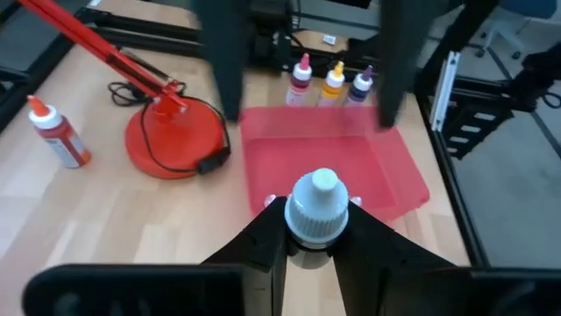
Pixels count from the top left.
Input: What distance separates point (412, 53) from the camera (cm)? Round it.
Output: 8
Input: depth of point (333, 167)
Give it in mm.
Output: 479
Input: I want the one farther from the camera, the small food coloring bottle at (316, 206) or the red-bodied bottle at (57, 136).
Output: red-bodied bottle
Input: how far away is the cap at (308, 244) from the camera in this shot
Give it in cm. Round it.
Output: 8
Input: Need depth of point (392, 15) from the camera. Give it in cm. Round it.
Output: 9
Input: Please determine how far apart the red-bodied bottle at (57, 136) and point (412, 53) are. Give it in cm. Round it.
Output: 42
